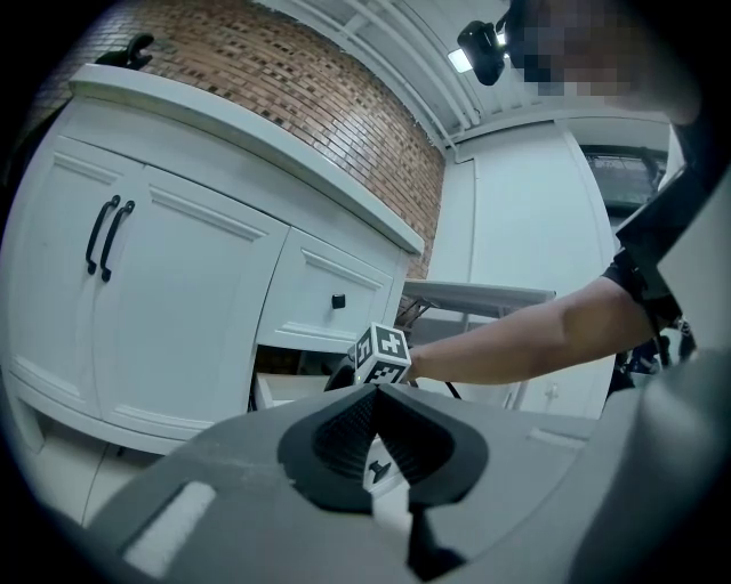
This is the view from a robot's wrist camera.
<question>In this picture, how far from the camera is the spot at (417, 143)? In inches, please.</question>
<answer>44.9 in.</answer>
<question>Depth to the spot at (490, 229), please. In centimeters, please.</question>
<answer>104.4 cm.</answer>
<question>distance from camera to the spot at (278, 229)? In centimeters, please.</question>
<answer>27.8 cm.</answer>
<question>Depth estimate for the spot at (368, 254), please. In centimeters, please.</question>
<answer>41.1 cm.</answer>
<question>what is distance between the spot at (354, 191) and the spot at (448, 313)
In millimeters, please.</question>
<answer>1032 mm.</answer>
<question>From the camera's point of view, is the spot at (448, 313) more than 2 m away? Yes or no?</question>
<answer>No.</answer>
